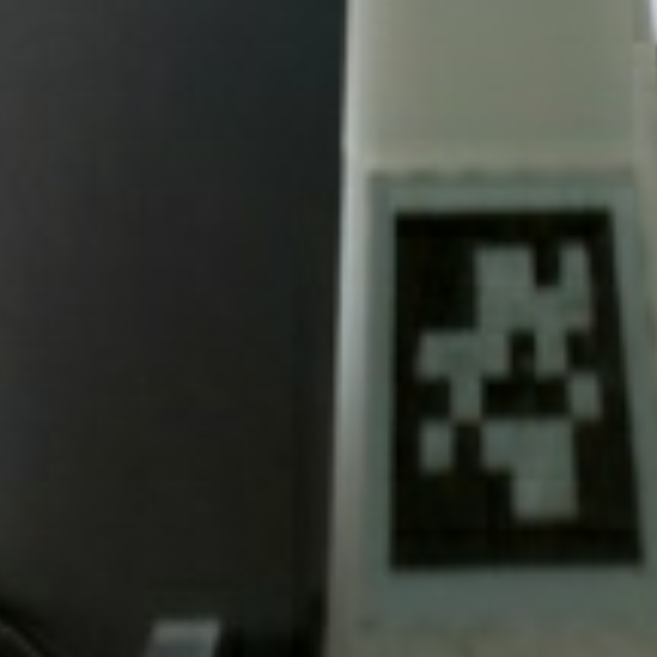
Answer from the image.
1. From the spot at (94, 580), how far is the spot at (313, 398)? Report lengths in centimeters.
~12.2 cm
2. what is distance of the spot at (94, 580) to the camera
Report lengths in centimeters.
~38.4 cm
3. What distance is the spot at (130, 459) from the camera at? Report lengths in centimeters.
~34.2 cm
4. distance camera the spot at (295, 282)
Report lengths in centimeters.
~28.3 cm
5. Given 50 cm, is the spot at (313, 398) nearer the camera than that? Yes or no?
yes
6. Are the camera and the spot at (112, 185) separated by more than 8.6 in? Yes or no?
yes
